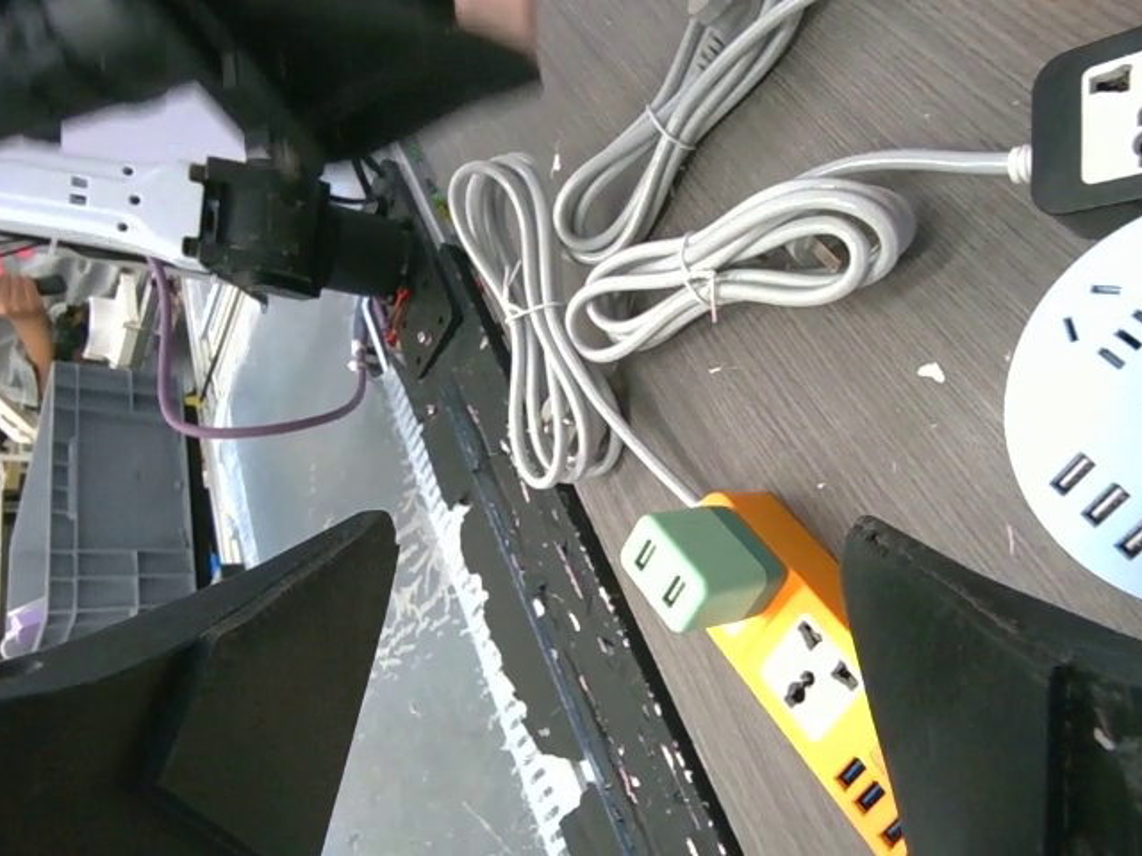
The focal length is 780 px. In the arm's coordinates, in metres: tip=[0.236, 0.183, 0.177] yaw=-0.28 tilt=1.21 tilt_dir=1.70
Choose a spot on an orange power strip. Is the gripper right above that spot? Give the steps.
Orange power strip: at (791, 651)
Where the gripper would land: (973, 541)
Gap right in the picture ≈ -0.058 m
Gap up in the picture ≈ -0.038 m
Picture right, in the arm's axes = (cos(yaw), sin(yaw)) = (cos(-0.28), sin(-0.28)) = (0.961, -0.276)
Picture up, in the arm's axes = (-sin(yaw), cos(yaw)) = (0.276, 0.961)
Move = gap right * picture right + gap up * picture up = -0.058 * (0.961, -0.276) + (-0.038) * (0.276, 0.961) = (-0.066, -0.021) m
Target = tip + move = (0.236, 0.183) + (-0.066, -0.021) = (0.170, 0.162) m
Distance to move = sqrt((-0.066)^2 + (-0.021)^2) = 0.069 m
Lined up (within 0.02 m)? 0.069 >= 0.02, so no
